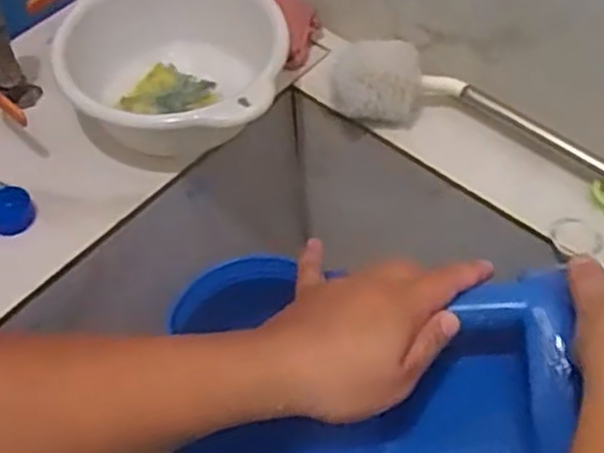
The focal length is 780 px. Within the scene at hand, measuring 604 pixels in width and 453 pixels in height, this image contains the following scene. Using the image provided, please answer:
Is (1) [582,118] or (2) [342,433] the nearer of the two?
(2) [342,433]

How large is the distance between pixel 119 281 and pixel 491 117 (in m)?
0.374

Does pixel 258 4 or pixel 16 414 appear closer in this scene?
pixel 16 414

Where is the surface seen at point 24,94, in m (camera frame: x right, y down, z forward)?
(-0.268, -0.128, 0.740)

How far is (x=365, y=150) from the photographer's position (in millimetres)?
736

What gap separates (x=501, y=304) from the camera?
48.3cm

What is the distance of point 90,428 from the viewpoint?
37.4cm

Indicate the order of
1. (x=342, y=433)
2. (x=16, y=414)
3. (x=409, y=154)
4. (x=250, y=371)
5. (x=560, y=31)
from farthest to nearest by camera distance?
(x=409, y=154) → (x=560, y=31) → (x=342, y=433) → (x=250, y=371) → (x=16, y=414)

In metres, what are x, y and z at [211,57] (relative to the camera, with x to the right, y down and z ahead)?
(-0.092, -0.171, 0.776)

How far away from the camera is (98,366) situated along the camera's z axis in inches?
15.12

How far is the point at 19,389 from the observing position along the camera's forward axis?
1.201 ft

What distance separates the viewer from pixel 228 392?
406mm

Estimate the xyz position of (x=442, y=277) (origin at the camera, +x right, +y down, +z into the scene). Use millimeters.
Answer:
(87, 32, 485)

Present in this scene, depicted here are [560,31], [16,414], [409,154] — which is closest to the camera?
[16,414]

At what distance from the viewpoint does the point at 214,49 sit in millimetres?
770

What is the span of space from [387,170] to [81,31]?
0.334 m

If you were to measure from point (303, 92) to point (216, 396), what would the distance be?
410 mm

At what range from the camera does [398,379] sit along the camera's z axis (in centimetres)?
44.0

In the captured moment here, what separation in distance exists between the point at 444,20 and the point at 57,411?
48.9 cm

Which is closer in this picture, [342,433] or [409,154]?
[342,433]

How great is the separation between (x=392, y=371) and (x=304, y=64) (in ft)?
1.348

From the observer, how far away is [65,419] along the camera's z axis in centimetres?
37.1

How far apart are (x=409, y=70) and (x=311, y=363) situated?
36.2 centimetres
